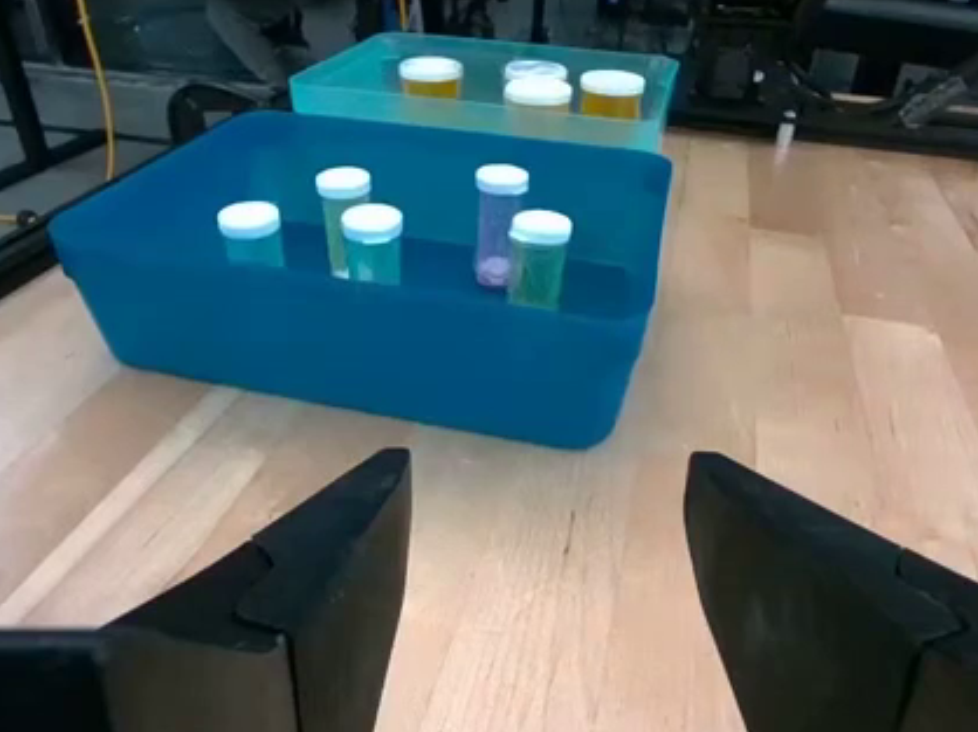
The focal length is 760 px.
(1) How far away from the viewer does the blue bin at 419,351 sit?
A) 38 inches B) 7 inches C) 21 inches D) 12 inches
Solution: D)
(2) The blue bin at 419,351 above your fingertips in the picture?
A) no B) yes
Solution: B)
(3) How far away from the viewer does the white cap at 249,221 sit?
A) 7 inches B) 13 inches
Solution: B)
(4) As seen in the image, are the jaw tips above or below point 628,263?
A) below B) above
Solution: A)
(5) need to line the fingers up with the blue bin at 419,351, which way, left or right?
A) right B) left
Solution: B)
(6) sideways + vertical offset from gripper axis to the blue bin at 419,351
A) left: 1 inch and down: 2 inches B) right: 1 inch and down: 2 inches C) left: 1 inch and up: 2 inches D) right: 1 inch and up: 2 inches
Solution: A)
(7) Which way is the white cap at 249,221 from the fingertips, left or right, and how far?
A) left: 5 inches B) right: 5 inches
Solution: A)
